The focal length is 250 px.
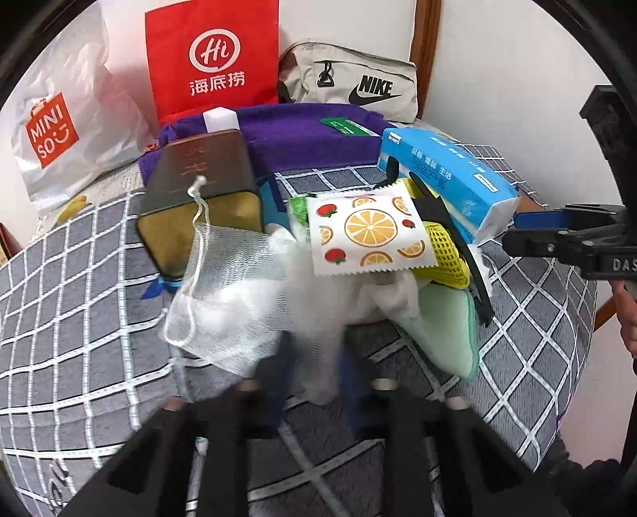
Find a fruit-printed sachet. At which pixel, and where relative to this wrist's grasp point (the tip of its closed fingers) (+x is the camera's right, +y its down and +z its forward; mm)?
[366, 235], offset (27, -56, -6)

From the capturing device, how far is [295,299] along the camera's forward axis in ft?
0.45

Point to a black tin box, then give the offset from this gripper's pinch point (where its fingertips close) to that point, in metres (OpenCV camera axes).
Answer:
(219, 159), offset (-0.066, -0.116, 0.016)

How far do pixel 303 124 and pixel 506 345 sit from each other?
42.4 cm

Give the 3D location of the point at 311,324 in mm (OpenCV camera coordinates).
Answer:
(-2, 27, 132)

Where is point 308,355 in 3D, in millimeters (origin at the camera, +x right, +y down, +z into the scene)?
(-3, 43, 126)

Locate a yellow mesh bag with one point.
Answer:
[445,254]

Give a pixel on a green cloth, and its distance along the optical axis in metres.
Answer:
(442, 334), 0.128 metres

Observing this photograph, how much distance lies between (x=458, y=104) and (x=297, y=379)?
0.82 metres

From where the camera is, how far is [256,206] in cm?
13.7

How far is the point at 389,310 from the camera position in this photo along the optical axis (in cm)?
12.2

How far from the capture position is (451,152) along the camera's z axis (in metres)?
0.21

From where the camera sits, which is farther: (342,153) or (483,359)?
(342,153)

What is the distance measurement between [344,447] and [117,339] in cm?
15.5

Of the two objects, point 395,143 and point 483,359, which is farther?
point 395,143

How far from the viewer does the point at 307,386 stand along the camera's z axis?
0.12m

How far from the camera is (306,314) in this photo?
0.13 metres

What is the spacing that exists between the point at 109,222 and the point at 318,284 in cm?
22.2

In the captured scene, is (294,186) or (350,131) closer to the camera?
(294,186)

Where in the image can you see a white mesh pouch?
[223,294]

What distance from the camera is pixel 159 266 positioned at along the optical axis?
0.14 metres

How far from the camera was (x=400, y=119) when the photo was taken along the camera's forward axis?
46.1 cm
